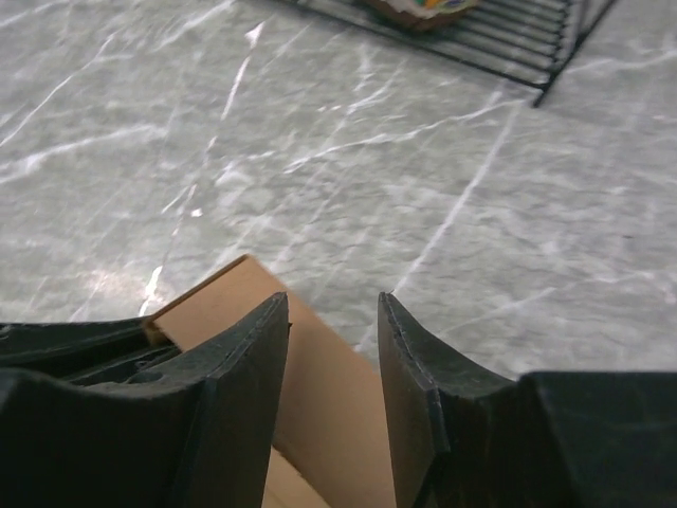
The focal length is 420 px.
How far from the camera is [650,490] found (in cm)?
2.9

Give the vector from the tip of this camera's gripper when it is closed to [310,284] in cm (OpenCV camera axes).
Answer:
(-1.8, 0.2, 12.0)

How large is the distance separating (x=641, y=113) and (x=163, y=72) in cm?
38.2

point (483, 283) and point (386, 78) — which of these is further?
point (386, 78)

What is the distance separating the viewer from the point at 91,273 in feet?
0.860

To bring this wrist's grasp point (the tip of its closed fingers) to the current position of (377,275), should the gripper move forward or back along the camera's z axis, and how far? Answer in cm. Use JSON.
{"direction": "forward", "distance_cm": 12.5}

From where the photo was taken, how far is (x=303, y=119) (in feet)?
1.020

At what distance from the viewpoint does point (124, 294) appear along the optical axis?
0.850ft

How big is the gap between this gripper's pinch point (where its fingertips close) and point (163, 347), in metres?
0.071

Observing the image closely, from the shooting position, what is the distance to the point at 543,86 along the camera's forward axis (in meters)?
0.315

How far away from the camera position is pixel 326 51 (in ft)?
1.095

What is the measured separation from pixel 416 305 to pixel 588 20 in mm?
309

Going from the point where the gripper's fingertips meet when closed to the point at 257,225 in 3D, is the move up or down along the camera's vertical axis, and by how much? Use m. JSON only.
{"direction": "up", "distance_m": 0.036}

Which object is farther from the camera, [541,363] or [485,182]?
[485,182]

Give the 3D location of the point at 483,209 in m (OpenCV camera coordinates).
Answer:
(0.098, -0.030, 0.296)

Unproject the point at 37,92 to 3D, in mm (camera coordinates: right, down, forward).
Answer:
(-228, -117, 304)

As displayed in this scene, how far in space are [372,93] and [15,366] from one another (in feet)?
0.920

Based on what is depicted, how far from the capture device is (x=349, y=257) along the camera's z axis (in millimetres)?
277

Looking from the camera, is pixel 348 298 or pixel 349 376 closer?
pixel 349 376

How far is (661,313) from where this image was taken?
10.97 inches

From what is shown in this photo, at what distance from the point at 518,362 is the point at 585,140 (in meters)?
0.185

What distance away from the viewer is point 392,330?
0.347 ft

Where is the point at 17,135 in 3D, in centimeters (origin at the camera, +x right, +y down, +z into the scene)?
(-23.2, -8.2, 29.1)

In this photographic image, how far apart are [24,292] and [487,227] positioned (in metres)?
0.303

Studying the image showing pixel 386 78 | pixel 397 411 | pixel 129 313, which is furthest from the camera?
pixel 386 78

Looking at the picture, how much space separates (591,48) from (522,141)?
125mm

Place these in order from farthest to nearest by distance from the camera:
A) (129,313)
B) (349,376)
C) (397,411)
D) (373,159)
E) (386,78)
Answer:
(386,78), (373,159), (129,313), (349,376), (397,411)
